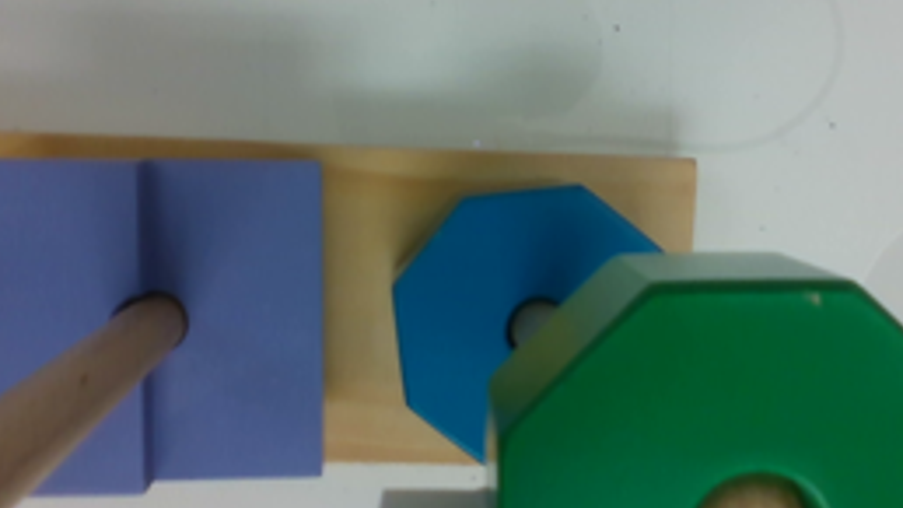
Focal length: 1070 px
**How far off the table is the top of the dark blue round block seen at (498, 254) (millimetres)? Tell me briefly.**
It reaches 51 mm.

